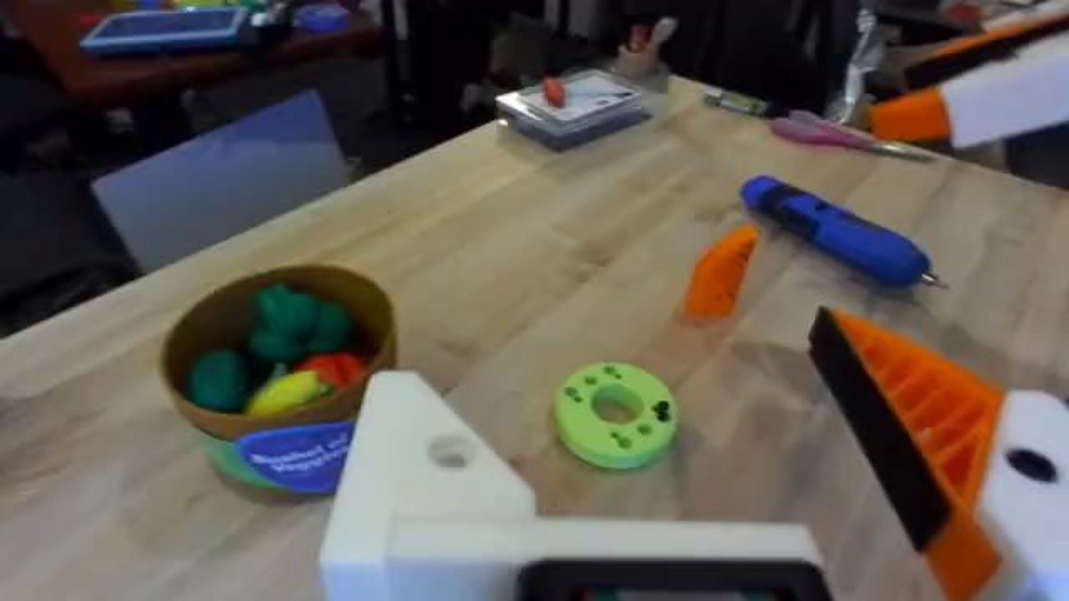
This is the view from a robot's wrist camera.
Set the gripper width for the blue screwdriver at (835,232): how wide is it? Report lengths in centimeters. Maybe 4.6 cm.
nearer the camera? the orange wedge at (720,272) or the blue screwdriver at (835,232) The orange wedge.
